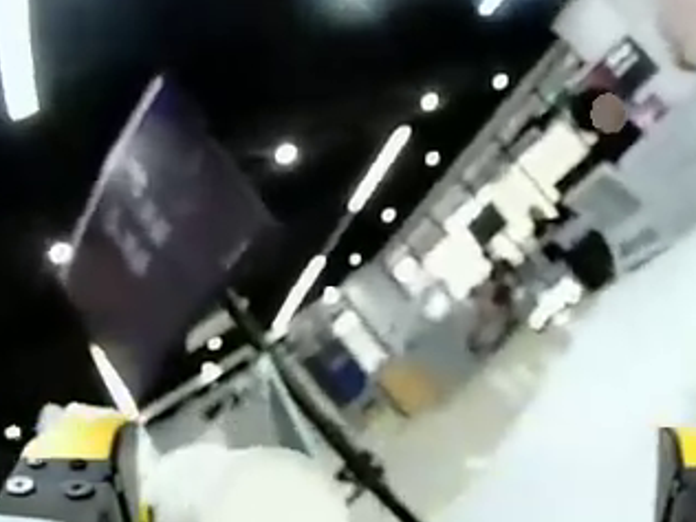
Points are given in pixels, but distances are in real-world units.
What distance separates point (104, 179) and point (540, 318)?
4.86m

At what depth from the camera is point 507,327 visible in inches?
198.28

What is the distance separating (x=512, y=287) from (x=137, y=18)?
4493 millimetres

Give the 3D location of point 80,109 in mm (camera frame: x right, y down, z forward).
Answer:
(-1566, -831, 2278)

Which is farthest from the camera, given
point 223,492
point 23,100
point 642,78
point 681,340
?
point 642,78

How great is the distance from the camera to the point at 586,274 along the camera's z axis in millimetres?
4021

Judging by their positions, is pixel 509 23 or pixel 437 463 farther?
pixel 509 23

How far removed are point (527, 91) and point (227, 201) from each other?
542.0 centimetres

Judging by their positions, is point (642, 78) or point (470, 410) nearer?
point (642, 78)

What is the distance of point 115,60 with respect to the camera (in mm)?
2191

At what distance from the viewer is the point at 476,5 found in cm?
352.0

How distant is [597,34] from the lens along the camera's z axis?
405.2 centimetres

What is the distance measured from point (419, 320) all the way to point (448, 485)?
270.3cm

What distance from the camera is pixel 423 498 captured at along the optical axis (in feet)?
9.30

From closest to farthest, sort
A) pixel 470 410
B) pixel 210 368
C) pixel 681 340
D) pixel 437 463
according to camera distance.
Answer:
pixel 681 340 < pixel 437 463 < pixel 470 410 < pixel 210 368

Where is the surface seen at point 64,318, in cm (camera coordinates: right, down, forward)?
(-259.4, 56.6, 369.8)

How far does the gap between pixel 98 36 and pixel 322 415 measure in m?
2.24

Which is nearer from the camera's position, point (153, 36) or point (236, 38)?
point (153, 36)

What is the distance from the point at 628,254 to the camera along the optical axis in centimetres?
214.0

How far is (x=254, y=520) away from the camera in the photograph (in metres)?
0.13

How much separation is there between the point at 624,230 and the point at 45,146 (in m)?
3.27

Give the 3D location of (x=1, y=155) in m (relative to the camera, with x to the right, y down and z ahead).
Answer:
(-2.046, -0.554, 2.125)

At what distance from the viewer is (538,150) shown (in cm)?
511.2
